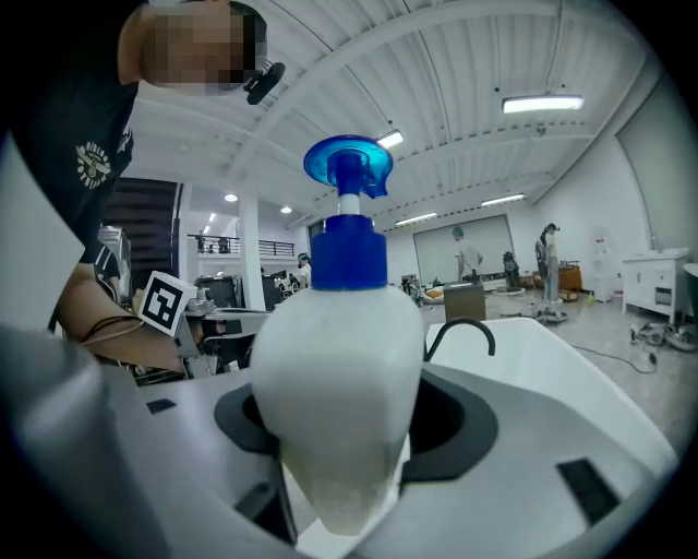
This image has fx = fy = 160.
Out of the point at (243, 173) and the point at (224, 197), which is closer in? the point at (243, 173)
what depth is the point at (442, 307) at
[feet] 13.4 feet
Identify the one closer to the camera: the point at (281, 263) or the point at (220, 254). the point at (220, 254)
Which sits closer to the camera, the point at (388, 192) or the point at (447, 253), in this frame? the point at (388, 192)
